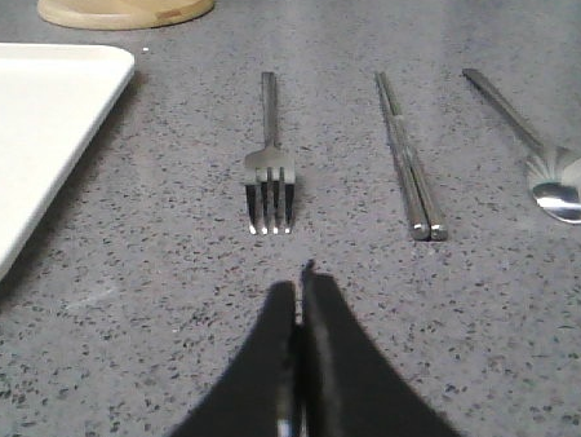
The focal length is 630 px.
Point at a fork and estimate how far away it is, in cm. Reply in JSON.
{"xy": [267, 167], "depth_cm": 29.1}
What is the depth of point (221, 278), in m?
0.243
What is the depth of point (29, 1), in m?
0.579
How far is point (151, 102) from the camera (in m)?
0.388
